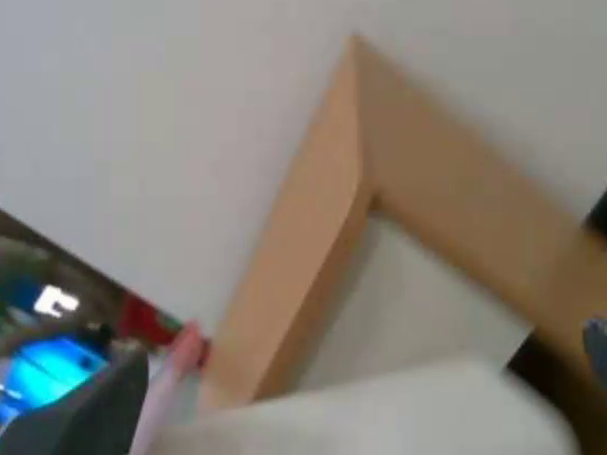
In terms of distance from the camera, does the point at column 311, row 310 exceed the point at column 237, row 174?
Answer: No.
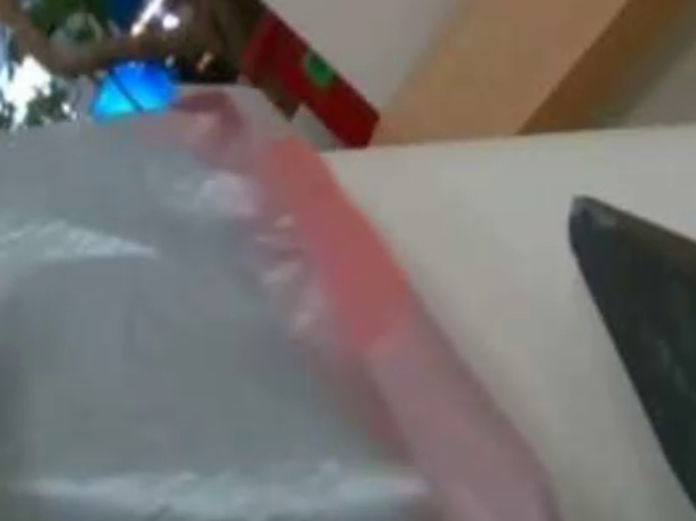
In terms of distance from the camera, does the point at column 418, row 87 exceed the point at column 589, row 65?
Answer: Yes.
